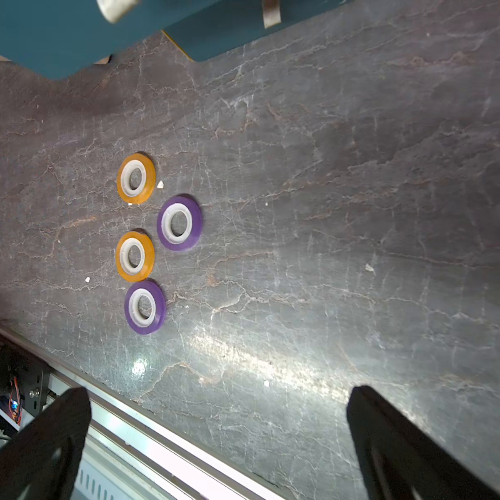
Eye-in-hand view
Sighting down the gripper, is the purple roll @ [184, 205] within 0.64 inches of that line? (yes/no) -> No
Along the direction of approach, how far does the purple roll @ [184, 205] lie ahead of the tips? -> 8.4 inches forward.
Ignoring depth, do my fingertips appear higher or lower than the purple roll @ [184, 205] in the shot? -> Lower.
